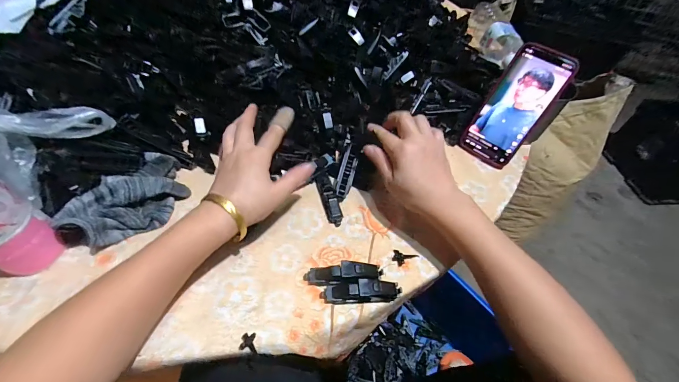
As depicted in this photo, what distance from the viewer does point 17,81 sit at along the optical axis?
37.3cm

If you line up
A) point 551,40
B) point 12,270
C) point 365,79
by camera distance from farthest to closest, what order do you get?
point 551,40, point 365,79, point 12,270

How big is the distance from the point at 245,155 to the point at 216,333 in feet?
0.576

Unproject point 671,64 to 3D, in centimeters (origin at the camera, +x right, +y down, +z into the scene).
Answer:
(158.0, -60.2, 146.2)

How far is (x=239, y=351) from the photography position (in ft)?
0.936

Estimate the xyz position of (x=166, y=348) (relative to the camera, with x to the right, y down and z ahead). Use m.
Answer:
(-0.158, 0.144, 0.280)

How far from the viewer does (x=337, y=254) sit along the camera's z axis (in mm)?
353

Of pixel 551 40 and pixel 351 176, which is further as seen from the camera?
pixel 551 40

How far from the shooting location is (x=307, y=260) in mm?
346

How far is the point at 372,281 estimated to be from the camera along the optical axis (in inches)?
12.57

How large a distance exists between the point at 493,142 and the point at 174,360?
1.533ft

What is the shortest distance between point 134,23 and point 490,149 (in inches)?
21.93

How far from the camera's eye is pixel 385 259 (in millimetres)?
353

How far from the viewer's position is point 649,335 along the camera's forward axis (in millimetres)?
1393

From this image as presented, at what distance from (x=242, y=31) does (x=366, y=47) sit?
0.188 metres

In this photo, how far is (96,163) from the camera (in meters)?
0.372

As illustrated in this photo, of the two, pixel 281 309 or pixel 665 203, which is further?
pixel 665 203

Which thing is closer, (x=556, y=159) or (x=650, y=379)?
(x=556, y=159)

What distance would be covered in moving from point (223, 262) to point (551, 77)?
46.6cm

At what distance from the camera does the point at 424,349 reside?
3.221 feet

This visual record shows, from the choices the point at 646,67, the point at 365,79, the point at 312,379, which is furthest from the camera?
the point at 646,67

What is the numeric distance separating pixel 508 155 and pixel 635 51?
184.9 cm

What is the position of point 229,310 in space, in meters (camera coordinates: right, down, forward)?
(-0.109, 0.119, 0.305)
